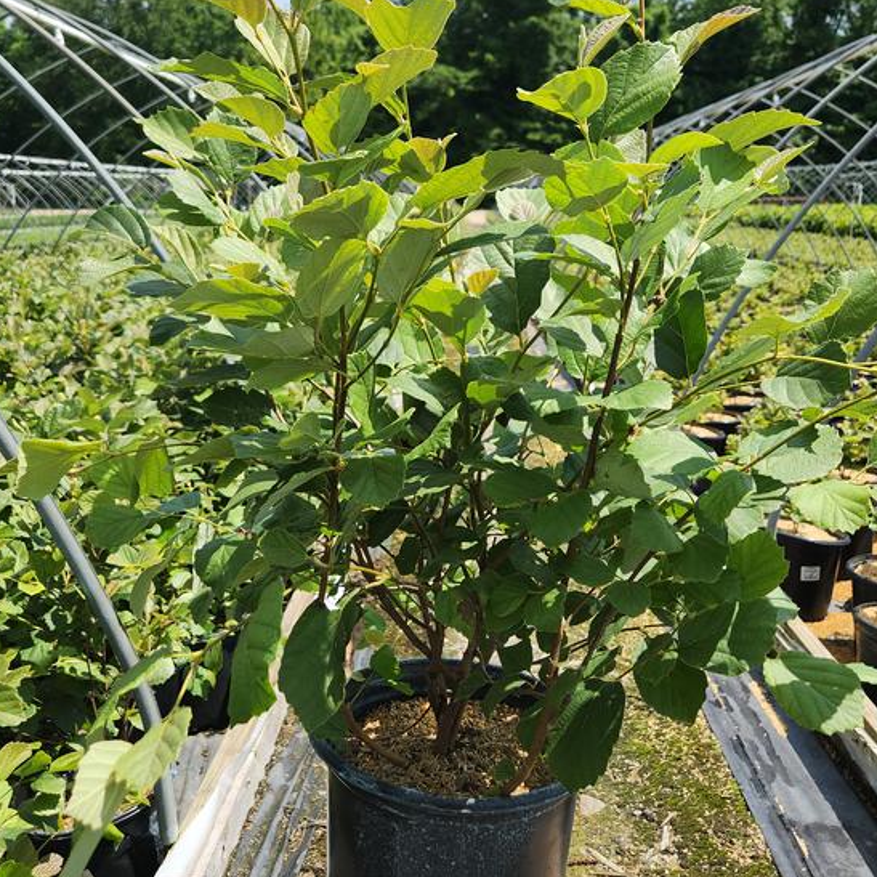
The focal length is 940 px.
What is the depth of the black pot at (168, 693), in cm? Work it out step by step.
Endpoints: (223, 639), (223, 731)
Actual span ≈ 25.6 cm
Span in the image = 731 - 639 = 92 px
Distance from the camera = focal length · actual span / span in the image = 940 · 25.6 / 92 = 261.6 cm
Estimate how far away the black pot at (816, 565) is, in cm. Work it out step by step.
Endpoints: (812, 527), (812, 622)
Actual span ≈ 37.1 cm
Span in the image = 622 - 527 = 95 px
Distance from the camera = focal length · actual span / span in the image = 940 · 37.1 / 95 = 367.1 cm
